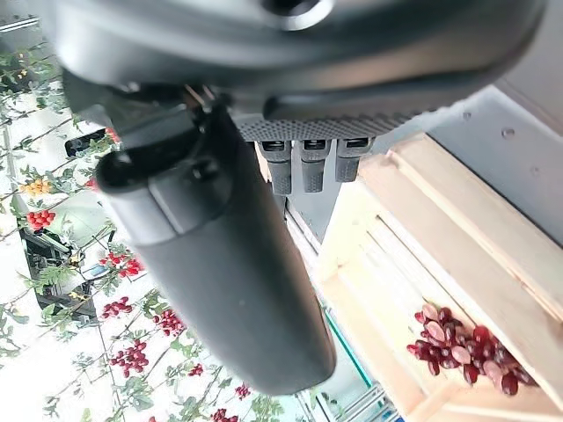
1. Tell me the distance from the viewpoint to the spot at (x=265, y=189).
7.2 cm
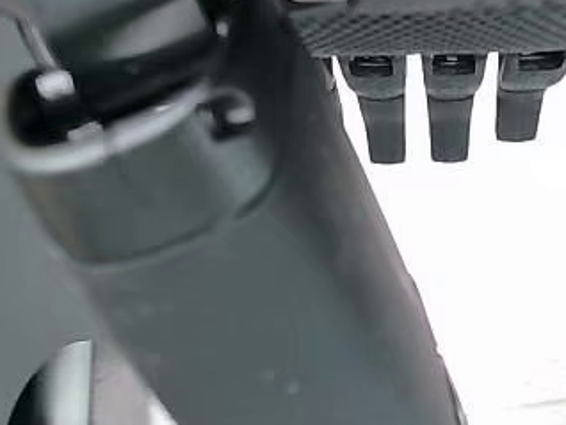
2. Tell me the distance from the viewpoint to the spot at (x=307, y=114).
6.5 cm
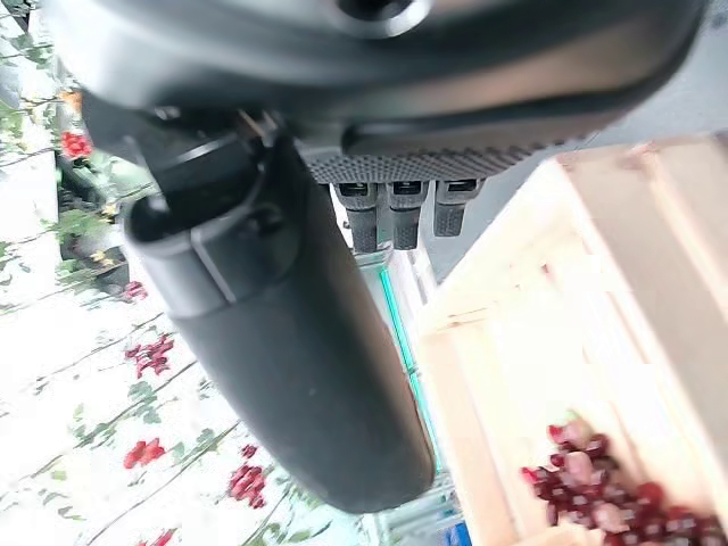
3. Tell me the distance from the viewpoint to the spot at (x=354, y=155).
6.0 cm
